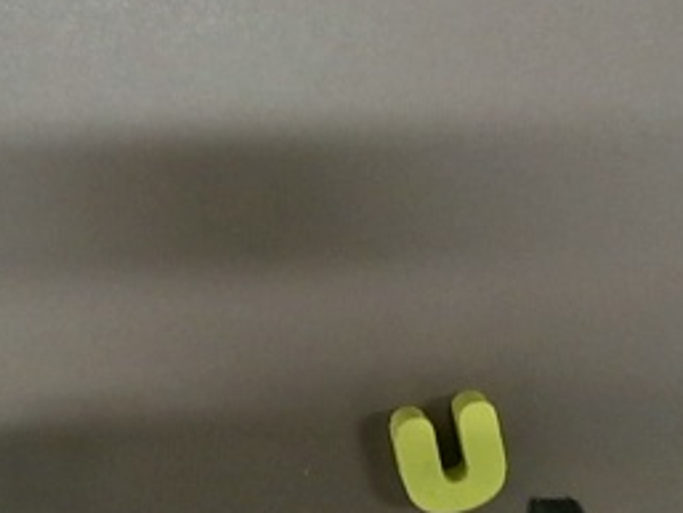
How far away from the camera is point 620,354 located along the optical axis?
24.4 centimetres

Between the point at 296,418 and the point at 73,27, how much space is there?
98 mm

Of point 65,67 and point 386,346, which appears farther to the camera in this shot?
point 386,346

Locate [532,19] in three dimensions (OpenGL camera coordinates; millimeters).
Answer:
(42, 52, -224)

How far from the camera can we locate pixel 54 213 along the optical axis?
217 millimetres

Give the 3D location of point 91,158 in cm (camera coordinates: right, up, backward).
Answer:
(-5.3, 2.1, -21.5)

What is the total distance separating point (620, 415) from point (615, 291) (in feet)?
0.10

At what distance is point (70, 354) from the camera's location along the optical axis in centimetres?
22.4

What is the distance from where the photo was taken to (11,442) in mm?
226

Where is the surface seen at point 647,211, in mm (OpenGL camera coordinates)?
(69, 11, -237)

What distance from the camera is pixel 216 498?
0.24m

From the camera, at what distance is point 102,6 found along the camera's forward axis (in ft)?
0.69

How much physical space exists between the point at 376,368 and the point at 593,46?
0.283ft

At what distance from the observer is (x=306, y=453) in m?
0.24

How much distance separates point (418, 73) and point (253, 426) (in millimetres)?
86

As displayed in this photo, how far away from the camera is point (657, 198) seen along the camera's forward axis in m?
0.24

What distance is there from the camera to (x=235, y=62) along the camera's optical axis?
8.49 inches

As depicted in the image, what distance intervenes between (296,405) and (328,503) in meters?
0.02

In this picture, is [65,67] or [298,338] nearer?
[65,67]

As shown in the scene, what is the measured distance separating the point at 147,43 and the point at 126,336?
0.06 m
